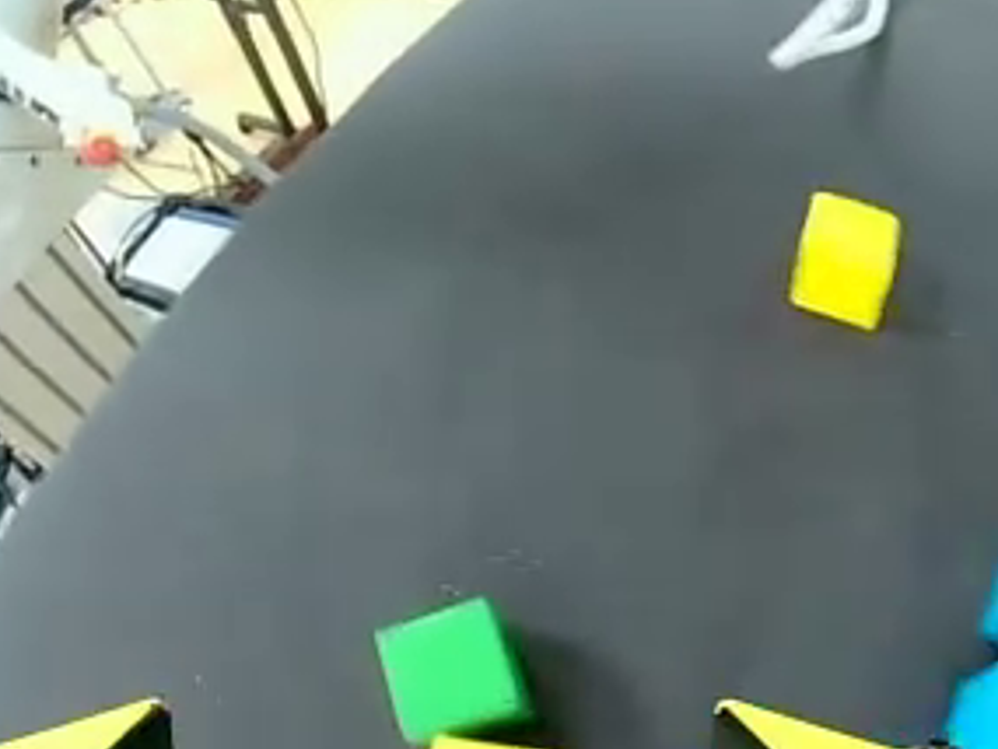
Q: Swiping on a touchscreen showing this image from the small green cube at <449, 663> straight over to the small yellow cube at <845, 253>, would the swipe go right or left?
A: right
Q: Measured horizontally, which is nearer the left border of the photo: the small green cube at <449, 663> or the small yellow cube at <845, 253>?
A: the small green cube
